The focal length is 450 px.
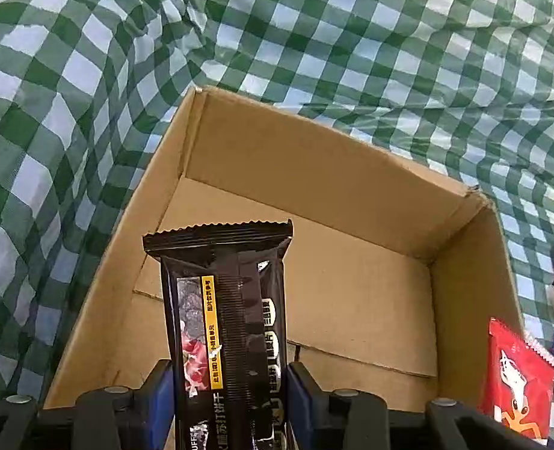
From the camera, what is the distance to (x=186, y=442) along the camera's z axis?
120 mm

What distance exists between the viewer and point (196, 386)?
0.12 meters

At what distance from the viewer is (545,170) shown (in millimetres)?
659

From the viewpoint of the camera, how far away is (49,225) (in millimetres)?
293

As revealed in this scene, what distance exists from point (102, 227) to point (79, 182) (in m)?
0.06

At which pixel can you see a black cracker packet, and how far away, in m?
(228, 331), 0.131 m

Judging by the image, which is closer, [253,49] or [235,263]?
[235,263]

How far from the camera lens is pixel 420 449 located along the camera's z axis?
86mm

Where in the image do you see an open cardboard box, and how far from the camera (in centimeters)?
(474, 277), 36.7 centimeters

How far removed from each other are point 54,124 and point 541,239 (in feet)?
2.14

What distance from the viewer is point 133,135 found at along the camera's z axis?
1.520ft

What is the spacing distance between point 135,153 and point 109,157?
4.6 cm

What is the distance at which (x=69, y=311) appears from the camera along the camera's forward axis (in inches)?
13.17

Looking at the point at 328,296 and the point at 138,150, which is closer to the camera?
the point at 328,296

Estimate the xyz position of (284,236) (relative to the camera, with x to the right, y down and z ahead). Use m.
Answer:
(0.002, 0.003, 0.141)

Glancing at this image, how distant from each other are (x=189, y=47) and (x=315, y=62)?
17.4 centimetres

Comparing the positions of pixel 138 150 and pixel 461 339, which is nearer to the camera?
pixel 461 339

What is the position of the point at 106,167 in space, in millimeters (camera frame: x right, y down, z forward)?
(-165, -58, 412)

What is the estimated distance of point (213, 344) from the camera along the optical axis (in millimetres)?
129
